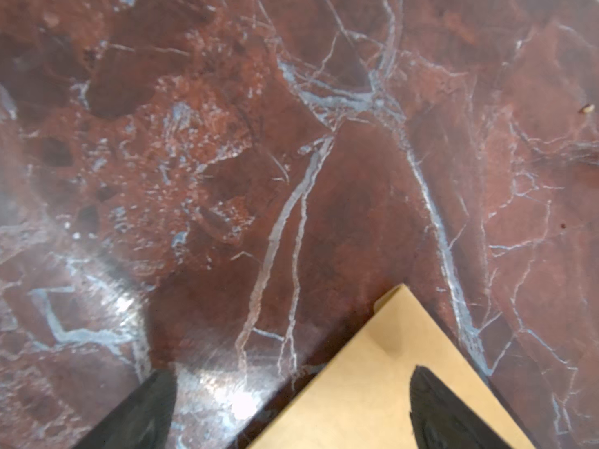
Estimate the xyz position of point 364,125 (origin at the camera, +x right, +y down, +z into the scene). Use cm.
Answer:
(2.4, -3.4, 10.1)

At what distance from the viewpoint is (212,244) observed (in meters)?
0.09

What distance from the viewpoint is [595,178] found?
0.13m

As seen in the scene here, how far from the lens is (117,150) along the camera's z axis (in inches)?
3.31

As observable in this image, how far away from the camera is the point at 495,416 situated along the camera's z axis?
4.87 inches

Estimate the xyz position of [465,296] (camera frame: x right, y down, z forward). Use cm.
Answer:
(7.1, 2.9, 12.0)

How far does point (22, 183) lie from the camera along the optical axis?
0.08 metres

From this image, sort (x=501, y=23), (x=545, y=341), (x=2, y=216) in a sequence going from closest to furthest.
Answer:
(x=2, y=216) < (x=501, y=23) < (x=545, y=341)

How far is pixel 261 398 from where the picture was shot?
104 millimetres

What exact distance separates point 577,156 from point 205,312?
167 mm

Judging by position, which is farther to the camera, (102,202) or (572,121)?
(572,121)

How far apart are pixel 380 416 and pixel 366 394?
0.040ft

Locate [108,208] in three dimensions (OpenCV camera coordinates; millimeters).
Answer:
(-61, -5, 85)

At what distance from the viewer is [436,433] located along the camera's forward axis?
8.0 cm

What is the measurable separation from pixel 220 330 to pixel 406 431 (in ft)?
0.29

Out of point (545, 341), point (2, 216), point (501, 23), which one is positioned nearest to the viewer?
point (2, 216)

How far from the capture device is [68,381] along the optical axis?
0.09 meters

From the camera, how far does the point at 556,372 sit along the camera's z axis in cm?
13.7

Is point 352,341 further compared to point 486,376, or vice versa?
point 486,376

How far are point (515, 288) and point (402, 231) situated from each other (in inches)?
2.47

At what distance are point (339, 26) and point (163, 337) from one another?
117mm

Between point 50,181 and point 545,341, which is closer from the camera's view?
point 50,181

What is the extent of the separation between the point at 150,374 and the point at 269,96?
0.10 metres
